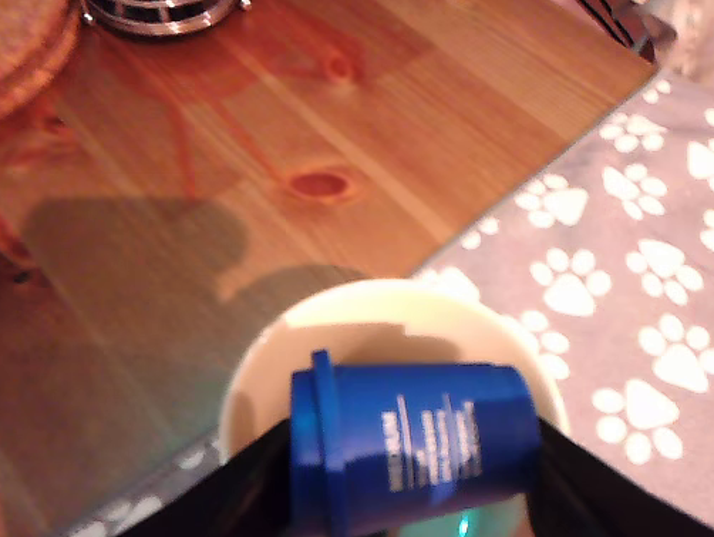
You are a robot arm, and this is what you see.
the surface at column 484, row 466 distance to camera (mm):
105
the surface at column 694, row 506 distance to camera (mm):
215
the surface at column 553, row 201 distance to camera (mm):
294
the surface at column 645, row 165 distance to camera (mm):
307
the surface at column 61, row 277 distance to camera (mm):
267
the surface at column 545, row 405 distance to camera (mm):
156
